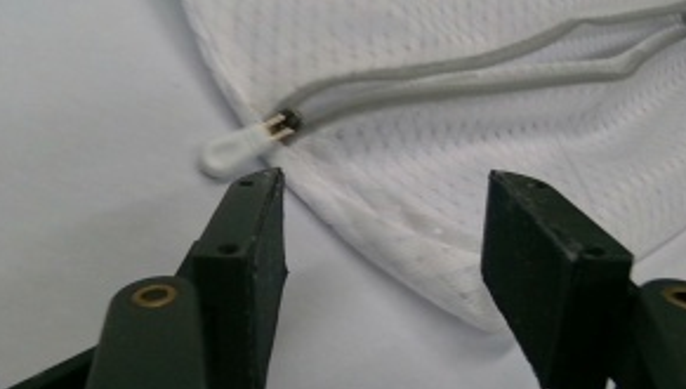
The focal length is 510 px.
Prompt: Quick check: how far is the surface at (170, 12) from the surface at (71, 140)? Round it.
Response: ~6 cm

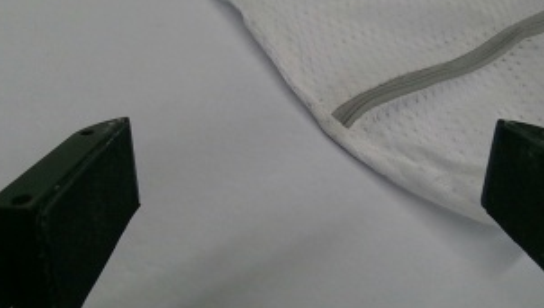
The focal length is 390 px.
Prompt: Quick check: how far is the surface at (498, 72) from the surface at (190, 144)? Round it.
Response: ~18 cm

